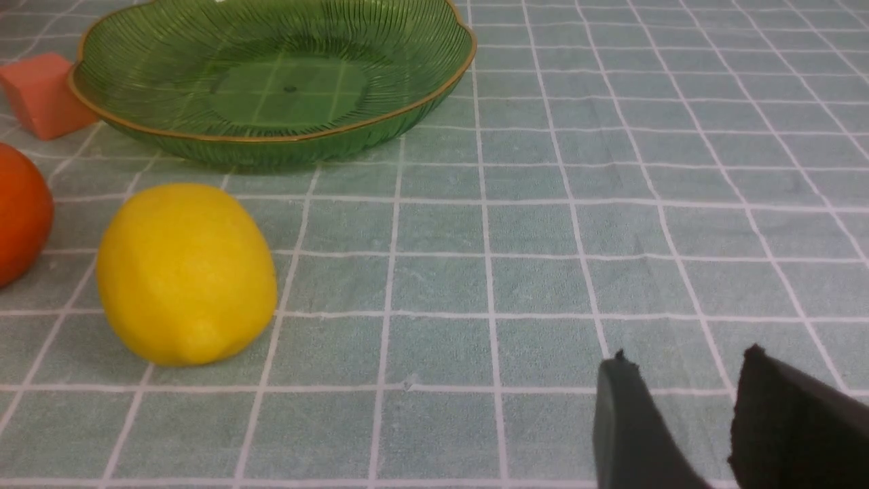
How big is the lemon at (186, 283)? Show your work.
Real span ≈ 7.6 cm
Edges: (162, 185), (207, 363)
Span in pixels = √((207 − 162)² + (363 − 185)²) = 184 px
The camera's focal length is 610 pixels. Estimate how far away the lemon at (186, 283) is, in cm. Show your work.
Distance from the camera = focal length × real span / span in pixels = 610 × 7.6 / 184 = 25.2 cm
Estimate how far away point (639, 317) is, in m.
0.285
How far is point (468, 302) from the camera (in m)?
0.289
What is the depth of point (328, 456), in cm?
23.1
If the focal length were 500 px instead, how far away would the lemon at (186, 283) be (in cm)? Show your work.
Distance from the camera = focal length × real span / span in pixels = 500 × 7.6 / 184 = 20.7 cm
